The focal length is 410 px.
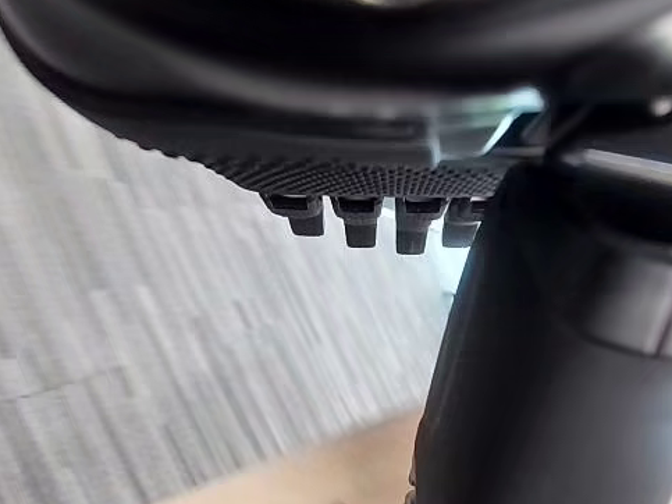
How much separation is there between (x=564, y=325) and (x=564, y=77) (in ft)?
0.084

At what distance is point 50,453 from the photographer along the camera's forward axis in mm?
747

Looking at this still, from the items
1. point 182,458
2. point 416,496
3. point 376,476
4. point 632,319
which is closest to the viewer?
point 632,319

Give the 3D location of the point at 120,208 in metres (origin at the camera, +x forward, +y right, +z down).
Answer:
(1.127, -0.530, -0.103)

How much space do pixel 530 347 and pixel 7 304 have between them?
986 millimetres

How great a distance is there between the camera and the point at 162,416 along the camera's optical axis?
94.4cm

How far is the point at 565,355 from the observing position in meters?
0.041

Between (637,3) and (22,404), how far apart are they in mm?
951

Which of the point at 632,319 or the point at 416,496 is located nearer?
the point at 632,319

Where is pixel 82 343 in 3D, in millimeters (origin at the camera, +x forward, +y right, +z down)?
(888, -502, 186)

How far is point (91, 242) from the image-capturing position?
39.97 inches

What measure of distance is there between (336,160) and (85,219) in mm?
1125

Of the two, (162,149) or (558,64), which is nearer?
(558,64)

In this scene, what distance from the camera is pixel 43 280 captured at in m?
0.889

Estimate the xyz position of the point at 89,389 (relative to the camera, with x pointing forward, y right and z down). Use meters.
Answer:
(0.853, -0.476, 0.270)

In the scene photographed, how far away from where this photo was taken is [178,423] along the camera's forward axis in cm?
96.9

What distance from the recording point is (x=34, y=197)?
0.957 m

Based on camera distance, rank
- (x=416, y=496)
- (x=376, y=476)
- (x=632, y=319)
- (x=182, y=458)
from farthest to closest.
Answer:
(x=182, y=458)
(x=376, y=476)
(x=416, y=496)
(x=632, y=319)

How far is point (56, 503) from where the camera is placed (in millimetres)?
715

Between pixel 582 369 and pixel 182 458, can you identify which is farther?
pixel 182 458

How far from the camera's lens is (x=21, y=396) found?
29.82 inches
